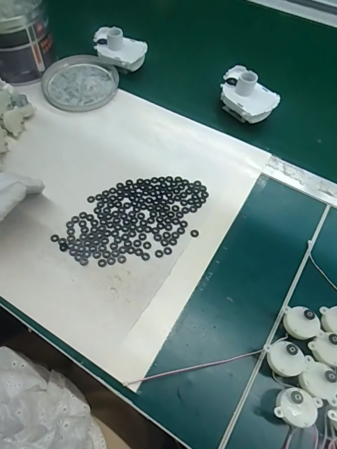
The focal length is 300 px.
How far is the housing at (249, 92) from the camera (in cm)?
47.4
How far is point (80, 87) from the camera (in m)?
0.52
